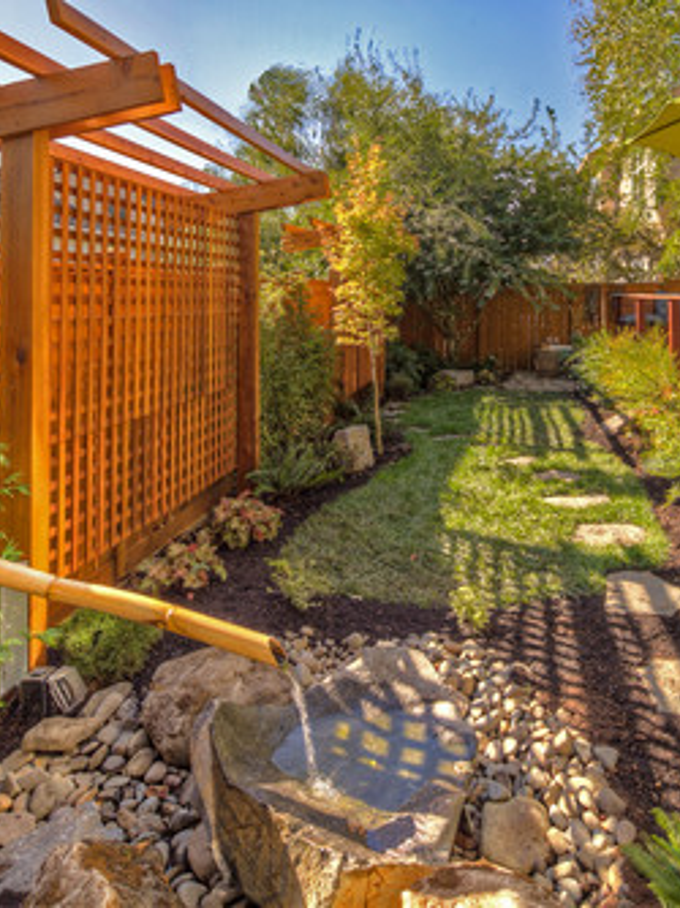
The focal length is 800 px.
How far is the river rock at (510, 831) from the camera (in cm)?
235.7
